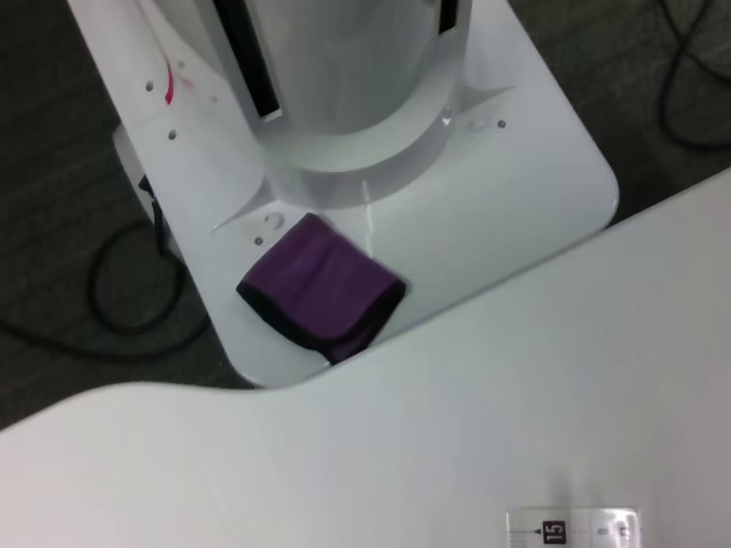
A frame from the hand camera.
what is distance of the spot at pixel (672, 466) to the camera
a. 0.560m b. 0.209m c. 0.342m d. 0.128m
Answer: b
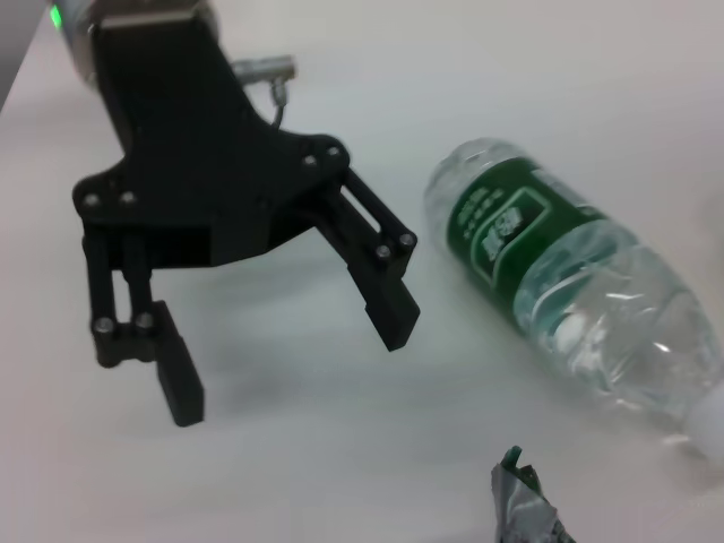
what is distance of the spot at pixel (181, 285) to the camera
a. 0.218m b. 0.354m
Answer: b
